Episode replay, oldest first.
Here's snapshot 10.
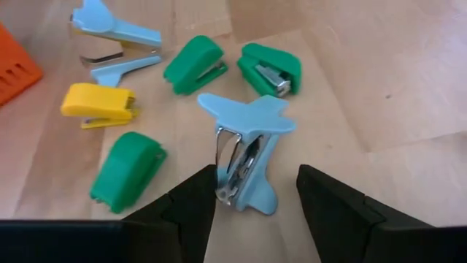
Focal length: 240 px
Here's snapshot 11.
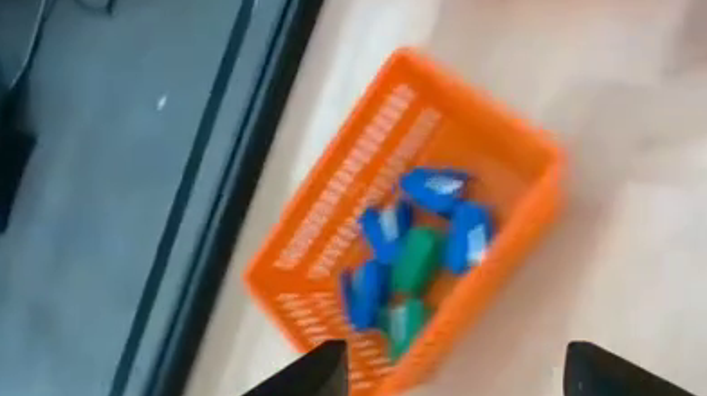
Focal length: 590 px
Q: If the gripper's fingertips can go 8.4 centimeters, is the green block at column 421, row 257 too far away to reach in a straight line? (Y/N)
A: Y
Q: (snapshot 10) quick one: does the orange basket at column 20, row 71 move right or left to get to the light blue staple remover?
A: right
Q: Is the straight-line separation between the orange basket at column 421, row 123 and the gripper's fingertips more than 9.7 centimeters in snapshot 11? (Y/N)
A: Y
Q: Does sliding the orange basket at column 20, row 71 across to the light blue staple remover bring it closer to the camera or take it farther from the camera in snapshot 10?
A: closer
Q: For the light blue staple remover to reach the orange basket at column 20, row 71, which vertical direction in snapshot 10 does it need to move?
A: up
